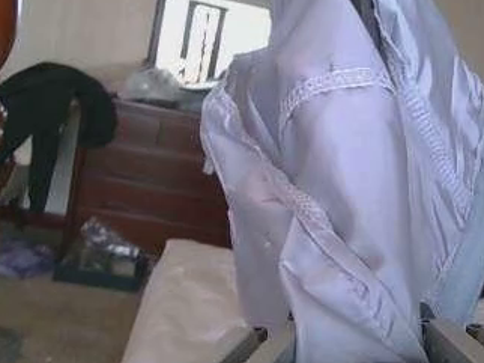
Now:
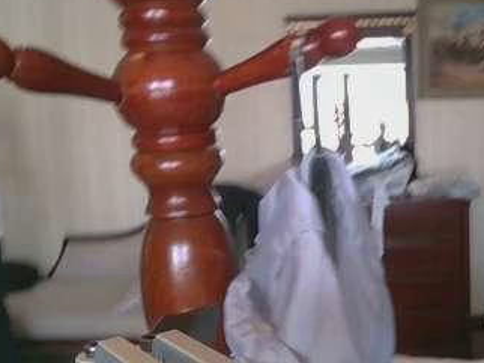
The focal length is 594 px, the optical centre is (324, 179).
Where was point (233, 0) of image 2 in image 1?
out of view
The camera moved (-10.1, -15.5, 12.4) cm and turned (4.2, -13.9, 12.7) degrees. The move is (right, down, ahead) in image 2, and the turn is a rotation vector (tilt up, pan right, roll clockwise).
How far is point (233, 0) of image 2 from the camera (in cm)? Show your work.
Same point in image 1: out of view, so can't triangulate
Estimated depth ≈ 349.0 cm
